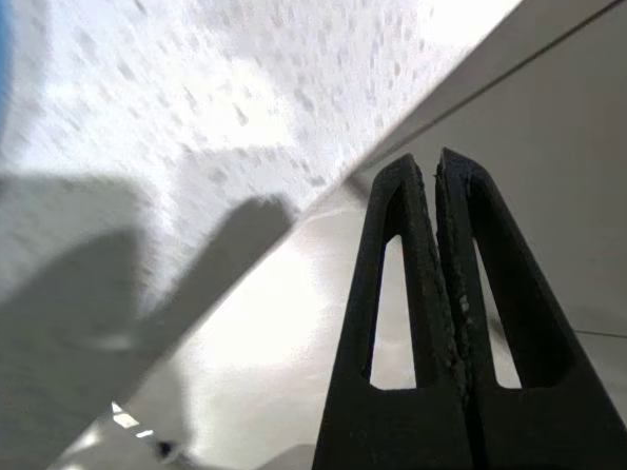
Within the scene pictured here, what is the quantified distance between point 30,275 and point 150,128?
6.3cm

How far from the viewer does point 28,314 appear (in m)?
0.233

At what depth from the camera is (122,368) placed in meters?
0.238

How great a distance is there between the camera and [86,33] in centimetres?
24.6

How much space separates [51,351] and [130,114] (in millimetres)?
84

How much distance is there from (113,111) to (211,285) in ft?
0.228

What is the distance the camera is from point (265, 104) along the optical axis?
252mm

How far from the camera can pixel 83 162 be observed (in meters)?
0.241

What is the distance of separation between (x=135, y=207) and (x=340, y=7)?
0.107 metres

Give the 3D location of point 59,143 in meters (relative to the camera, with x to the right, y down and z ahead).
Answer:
(-0.086, -0.031, 0.240)

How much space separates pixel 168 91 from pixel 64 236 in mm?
61

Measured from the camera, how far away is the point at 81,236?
9.38 inches

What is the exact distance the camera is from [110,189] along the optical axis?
0.791ft

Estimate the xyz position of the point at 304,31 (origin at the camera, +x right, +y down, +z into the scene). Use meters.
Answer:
(-0.003, -0.077, 0.258)

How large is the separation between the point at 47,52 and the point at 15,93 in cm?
1.8

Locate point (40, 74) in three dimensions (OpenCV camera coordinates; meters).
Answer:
(-0.093, -0.055, 0.242)

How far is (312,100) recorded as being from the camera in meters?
0.255

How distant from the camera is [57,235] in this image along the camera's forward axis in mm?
237
